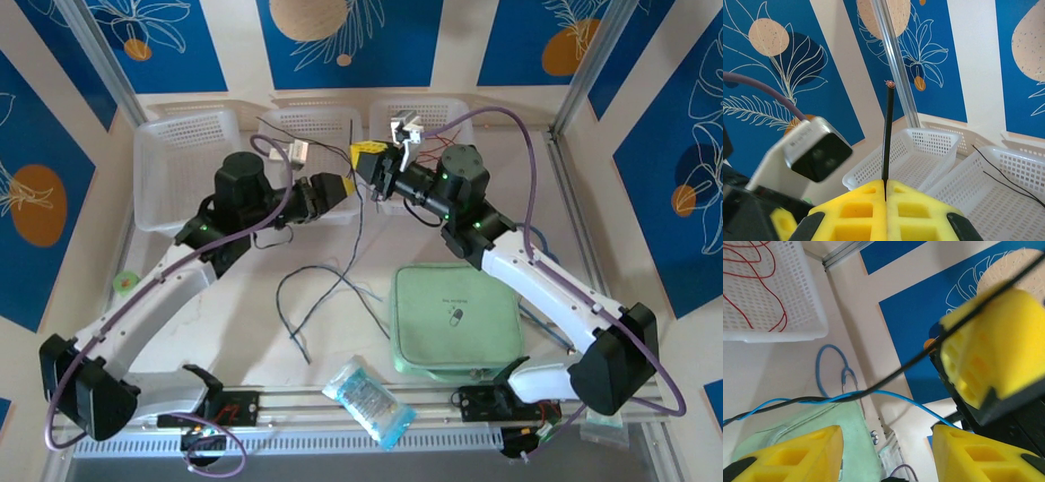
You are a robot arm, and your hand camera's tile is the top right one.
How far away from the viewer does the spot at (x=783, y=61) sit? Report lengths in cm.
59.7
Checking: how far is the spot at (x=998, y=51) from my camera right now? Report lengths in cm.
46.5
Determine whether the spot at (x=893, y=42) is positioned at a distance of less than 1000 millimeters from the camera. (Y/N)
Y
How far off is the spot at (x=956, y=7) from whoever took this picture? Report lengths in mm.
500
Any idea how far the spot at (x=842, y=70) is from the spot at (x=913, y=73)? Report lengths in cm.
26.4
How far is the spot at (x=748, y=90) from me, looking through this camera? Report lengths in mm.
558
